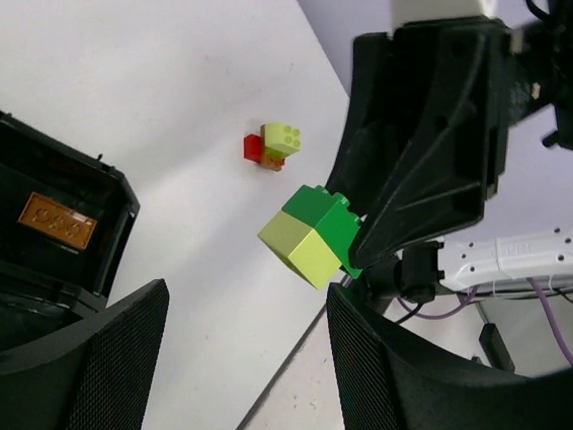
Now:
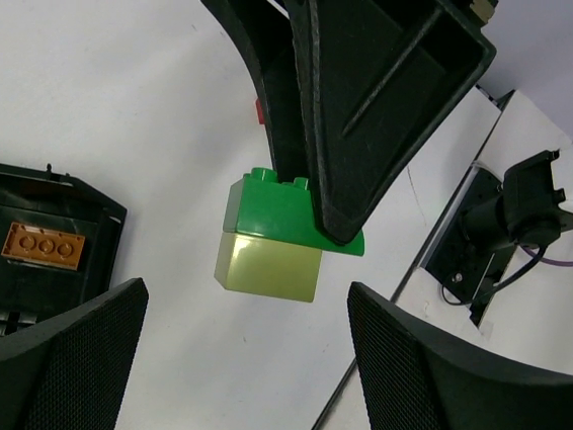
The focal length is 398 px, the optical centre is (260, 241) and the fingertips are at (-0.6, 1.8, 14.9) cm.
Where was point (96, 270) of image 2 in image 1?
[108, 256]
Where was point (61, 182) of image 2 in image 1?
[109, 174]
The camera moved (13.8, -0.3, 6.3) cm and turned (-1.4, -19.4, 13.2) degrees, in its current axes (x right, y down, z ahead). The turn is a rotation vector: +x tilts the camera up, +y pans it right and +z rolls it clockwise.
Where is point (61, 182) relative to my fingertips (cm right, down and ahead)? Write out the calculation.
In image 1: (109, 174)
Lens distortion: small
Without the rotation = (109, 174) rotated by (1.4, 19.4, -13.2) degrees = (238, 188)
Parallax in x = 238 - 61 = 177 px
Pixels from centre = 238 - 260 = -22 px
Depth = (focal length * move right - pixels from centre * move ahead) / parallax = (398 * 13.8 - (-22) * 6.3) / 177 = (5492.4 - (-138.6)) / 177 = 5631 / 177 = 31.8 cm
Right of the camera: about -16.1 cm
Down from the camera: about -4.7 cm
Offset = (right, down, depth) - fingertips = (-16.1, -4.7, 31.8) - (-0.6, 1.8, 14.9) = (-15.5, -6.5, 16.9) cm
Between the fingers? no
